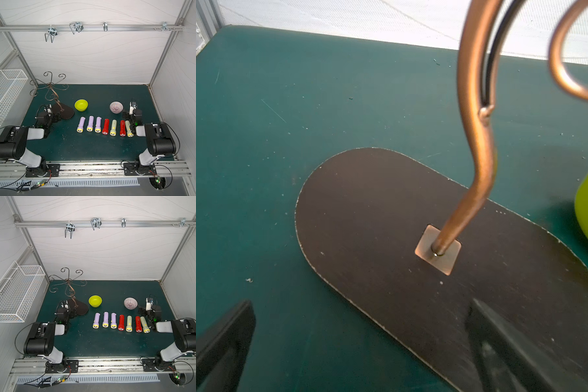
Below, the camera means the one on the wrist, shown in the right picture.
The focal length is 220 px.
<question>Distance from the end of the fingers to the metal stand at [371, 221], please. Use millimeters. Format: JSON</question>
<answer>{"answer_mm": 75}</answer>
